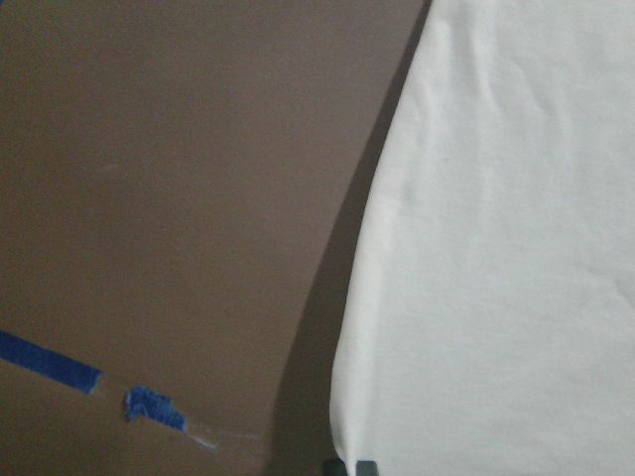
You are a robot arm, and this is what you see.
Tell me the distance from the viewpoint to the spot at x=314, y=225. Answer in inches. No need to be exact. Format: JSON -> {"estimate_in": 7}
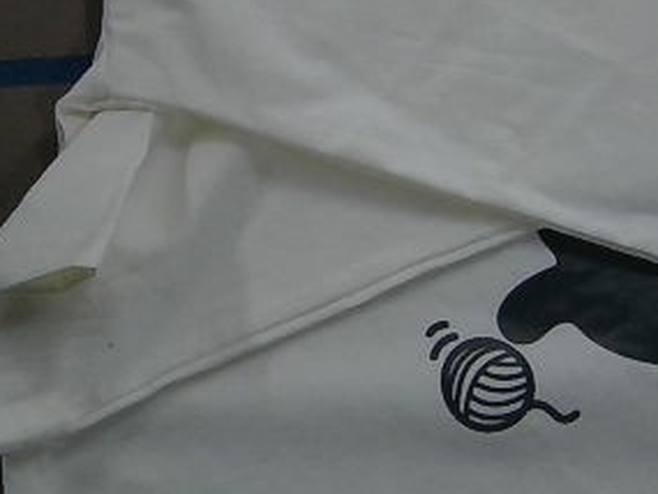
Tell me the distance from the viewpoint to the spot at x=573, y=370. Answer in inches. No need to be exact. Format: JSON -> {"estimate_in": 15}
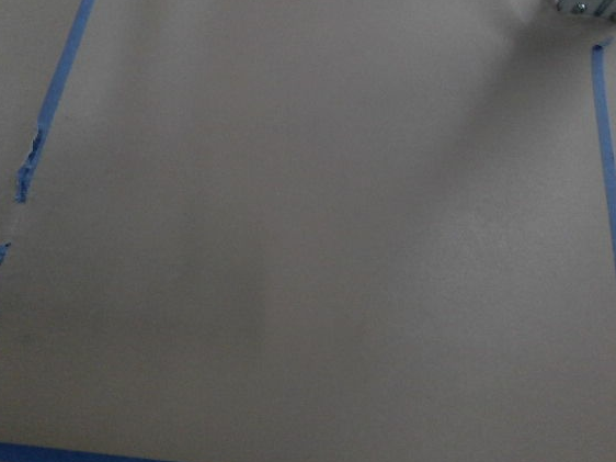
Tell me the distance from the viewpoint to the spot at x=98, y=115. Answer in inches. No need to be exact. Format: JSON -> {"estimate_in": 14}
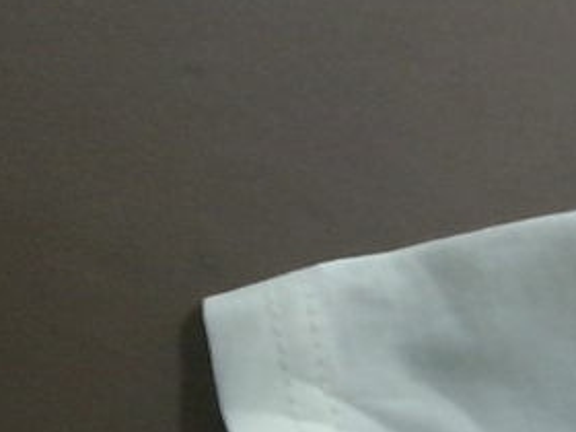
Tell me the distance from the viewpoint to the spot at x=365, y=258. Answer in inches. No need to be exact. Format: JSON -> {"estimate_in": 7}
